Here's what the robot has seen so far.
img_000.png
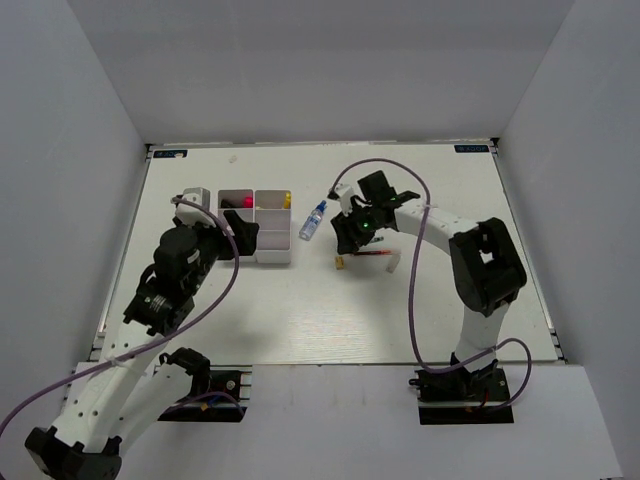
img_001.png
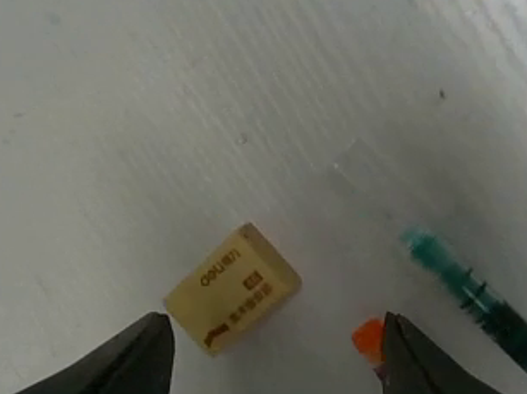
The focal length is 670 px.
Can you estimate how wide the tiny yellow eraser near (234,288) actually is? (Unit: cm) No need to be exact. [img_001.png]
2cm

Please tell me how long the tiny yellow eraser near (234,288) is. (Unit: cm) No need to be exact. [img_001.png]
3cm

